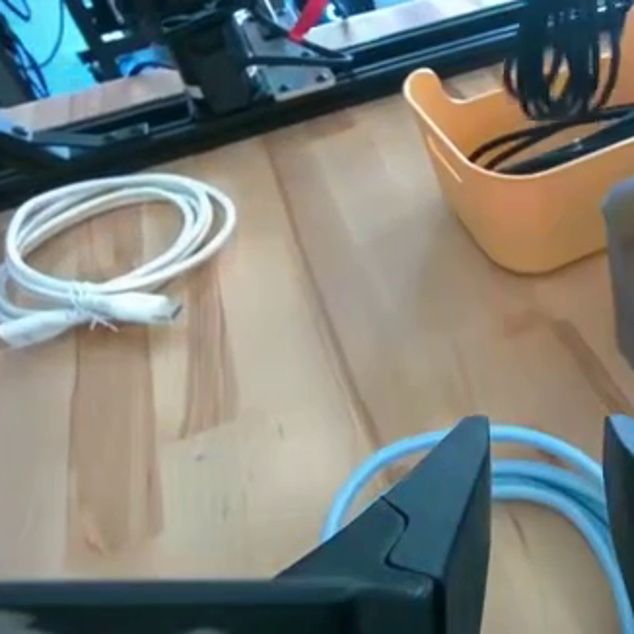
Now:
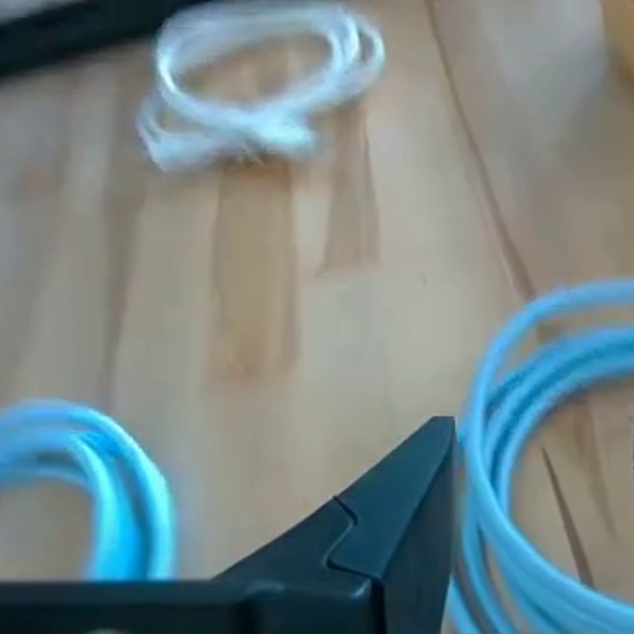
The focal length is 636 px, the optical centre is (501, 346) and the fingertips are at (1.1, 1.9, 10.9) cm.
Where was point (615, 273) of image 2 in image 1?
[451, 413]
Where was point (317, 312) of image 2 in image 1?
[178, 476]
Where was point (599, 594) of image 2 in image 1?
out of view
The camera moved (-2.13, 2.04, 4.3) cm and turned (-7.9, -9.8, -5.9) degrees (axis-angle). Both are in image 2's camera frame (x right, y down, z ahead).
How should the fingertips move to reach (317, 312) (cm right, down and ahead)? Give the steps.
In image 1: (178, 476)
Lens distortion: small
With the camera's turn undone = (178, 476) rotated by (7.9, 9.8, 5.9) degrees = (302, 355)
Disparity in y = 355 - 312 = 43 px
Pixels from centre = 355 - 346 = 9 px
Depth = (focal length · move down - pixels from centre · move ahead) / disparity = (636 · 2.04 - 9 · 4.3) / 43 = (1297.44 - 38.7) / 43 = 1258.74 / 43 = 29.3 cm
Right of the camera = (x - centre x) · depth / focal length = (317 - 501) · 29.3 / 636 = -8.5 cm
Down from the camera = (y - centre y) · depth / focal length = (312 - 346) · 29.3 / 636 = -1.6 cm
From the fingertips = (right, down, depth) - fingertips = (-8.5, -1.6, 29.3) - (1.1, 1.9, 10.9) = (-9.6, -3.5, 18.4) cm
Between the fingers? no
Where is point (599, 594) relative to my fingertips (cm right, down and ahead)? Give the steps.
In image 1: out of view, so can't triangulate
Depth by eye ≈ 17.9 cm
Right of the camera = (x - centre x) · depth / focal length = (599 - 501) · 17.9 / 636 = 2.8 cm
Down from the camera = (y - centre y) · depth / focal length = (594 - 346) · 17.9 / 636 = 7.0 cm
From the fingertips = (right, down, depth) - fingertips = (2.8, 7.0, 17.9) - (1.1, 1.9, 10.9) = (1.7, 5.1, 7.0) cm
Between the fingers? no
